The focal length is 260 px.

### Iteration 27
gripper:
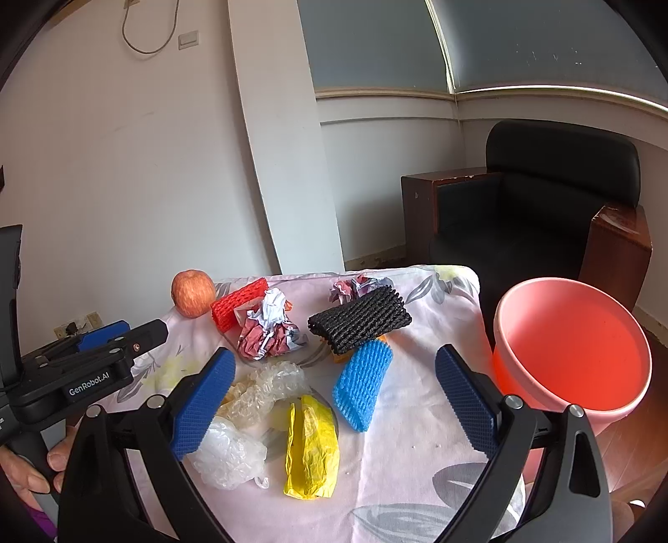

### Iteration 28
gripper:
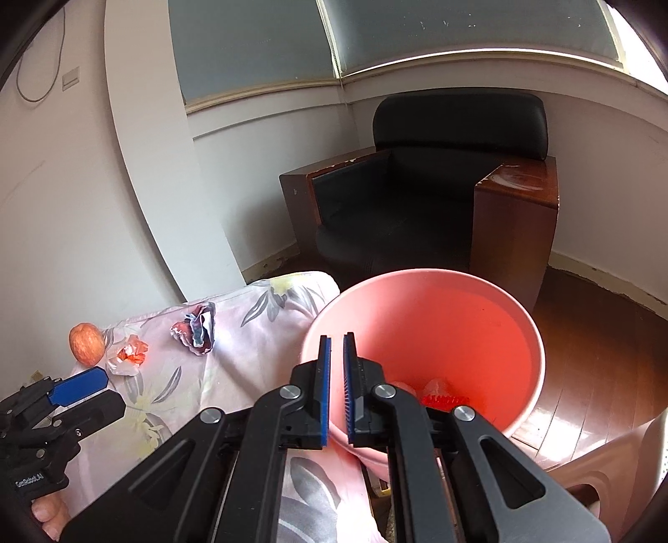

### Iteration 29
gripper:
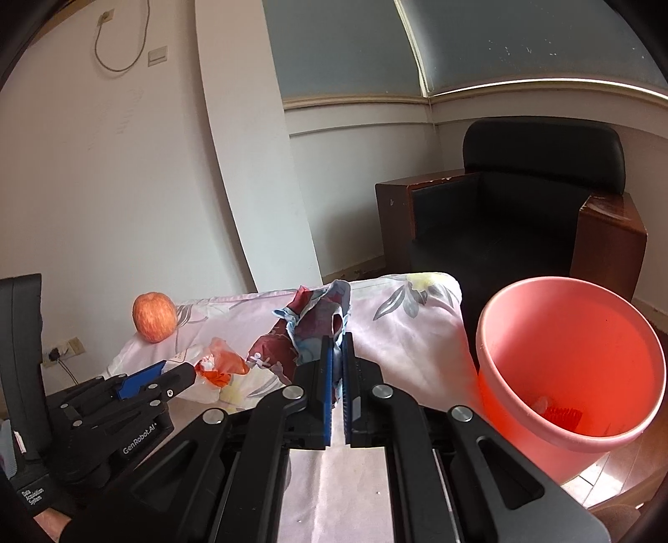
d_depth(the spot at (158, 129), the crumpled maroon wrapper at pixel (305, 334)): 561 millimetres
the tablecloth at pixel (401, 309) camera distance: 309 millimetres
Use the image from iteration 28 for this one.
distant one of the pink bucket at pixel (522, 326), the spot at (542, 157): The spot at (542, 157)
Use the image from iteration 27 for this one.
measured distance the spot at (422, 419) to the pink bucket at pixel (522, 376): 95 millimetres
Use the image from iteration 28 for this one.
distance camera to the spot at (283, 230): 1421 millimetres
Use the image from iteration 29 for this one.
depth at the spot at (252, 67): 683 millimetres
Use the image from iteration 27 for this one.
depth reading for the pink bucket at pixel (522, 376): 158 millimetres
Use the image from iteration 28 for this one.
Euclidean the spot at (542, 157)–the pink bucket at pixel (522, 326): 830 millimetres
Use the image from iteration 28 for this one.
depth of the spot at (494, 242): 452 millimetres
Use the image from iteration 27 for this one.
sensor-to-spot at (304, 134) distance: 855 millimetres
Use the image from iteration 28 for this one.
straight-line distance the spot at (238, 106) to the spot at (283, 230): 729 millimetres
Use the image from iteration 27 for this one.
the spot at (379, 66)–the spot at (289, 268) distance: 1144 millimetres
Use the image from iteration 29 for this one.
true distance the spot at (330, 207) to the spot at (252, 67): 775 millimetres
